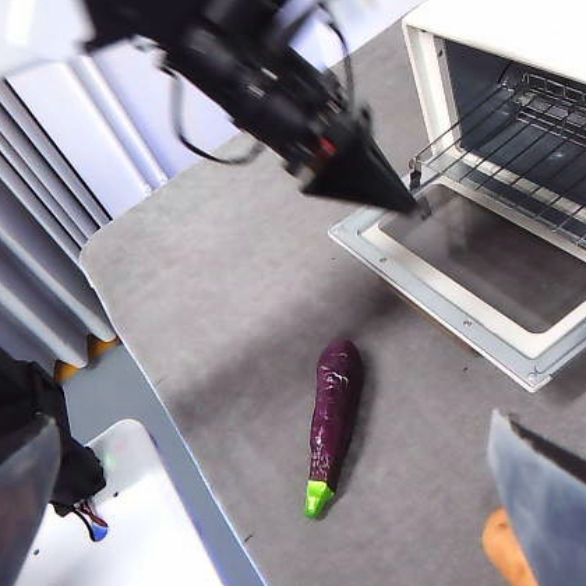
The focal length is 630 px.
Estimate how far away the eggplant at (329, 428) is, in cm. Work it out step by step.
Actual size ≈ 4.0 cm
Endpoints: (310, 426), (353, 431)
Size in pixels = sqrt((353 - 310)^2 + (431 - 426)^2) = 43 px
Distance = focal length * actual size / size in pixels = 630 * 4.0 / 43 = 58.6 cm
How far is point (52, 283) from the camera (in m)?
1.691
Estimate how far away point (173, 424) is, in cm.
66.1
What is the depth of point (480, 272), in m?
0.640
